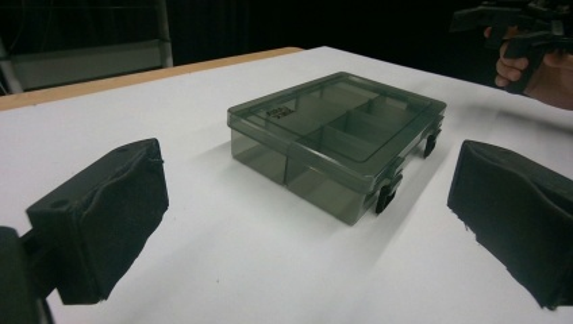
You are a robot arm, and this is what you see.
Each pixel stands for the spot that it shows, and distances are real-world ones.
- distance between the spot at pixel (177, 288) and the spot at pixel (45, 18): 1.668 meters
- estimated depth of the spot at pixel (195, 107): 0.349 meters
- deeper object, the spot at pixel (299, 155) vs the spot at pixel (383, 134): The spot at pixel (383, 134)
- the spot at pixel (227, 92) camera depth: 0.399 meters
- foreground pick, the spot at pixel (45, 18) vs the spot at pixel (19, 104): The spot at pixel (19, 104)
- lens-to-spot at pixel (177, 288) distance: 0.154 meters
